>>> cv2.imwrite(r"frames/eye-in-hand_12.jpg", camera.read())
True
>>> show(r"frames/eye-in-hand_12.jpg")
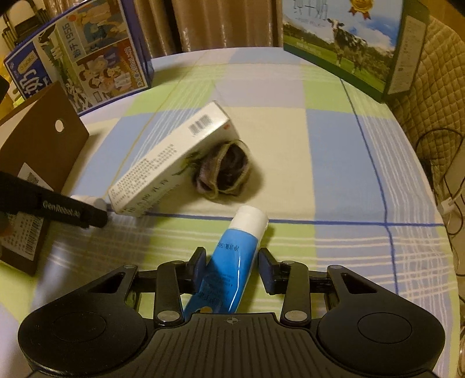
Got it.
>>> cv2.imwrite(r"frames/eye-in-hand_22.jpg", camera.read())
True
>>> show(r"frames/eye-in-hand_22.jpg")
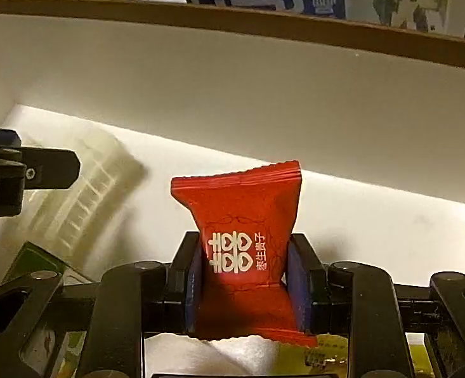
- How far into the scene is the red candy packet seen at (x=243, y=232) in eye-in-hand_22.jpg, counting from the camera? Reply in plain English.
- That's 5.5 inches.
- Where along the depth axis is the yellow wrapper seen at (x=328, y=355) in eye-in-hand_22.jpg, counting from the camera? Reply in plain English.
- Somewhere near 7.7 inches.
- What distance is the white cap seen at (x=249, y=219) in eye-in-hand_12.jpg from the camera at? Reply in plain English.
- 5.7 inches from the camera.
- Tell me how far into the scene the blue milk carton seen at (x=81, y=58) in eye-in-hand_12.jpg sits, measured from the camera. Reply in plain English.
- Roughly 10.1 inches from the viewpoint.
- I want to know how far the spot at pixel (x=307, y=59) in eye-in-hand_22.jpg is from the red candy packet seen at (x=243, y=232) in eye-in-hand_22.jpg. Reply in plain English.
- ~3.0 inches
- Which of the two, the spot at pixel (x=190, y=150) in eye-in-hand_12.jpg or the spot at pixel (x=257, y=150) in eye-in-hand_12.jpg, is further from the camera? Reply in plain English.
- It's the spot at pixel (x=257, y=150) in eye-in-hand_12.jpg.
